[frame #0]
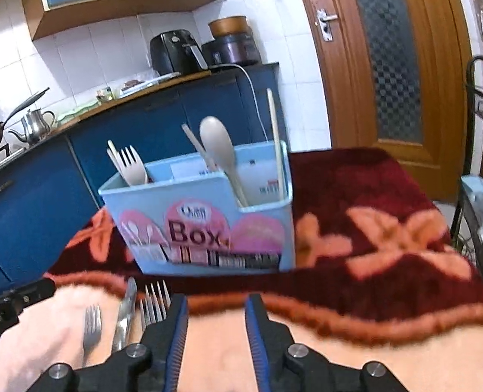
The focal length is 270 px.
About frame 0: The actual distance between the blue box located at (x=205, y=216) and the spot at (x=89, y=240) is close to 10.9 inches.
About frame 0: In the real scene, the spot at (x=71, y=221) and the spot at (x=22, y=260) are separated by 8.0 inches, point to point.
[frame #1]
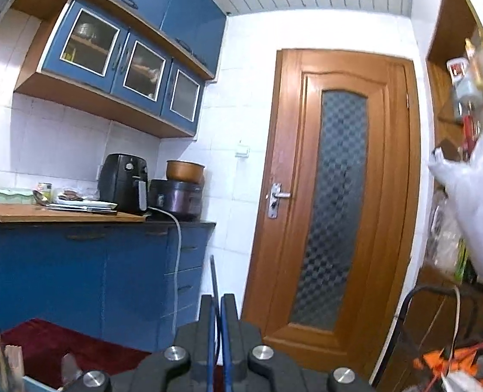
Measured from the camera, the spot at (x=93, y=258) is 31.8 inches away.
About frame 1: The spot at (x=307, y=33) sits 57.1 inches from the camera.
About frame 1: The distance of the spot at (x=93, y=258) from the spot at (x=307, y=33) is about 68.1 inches.
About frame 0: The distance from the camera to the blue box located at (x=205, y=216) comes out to 9.0 inches.
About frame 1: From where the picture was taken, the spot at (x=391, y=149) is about 47.7 inches away.
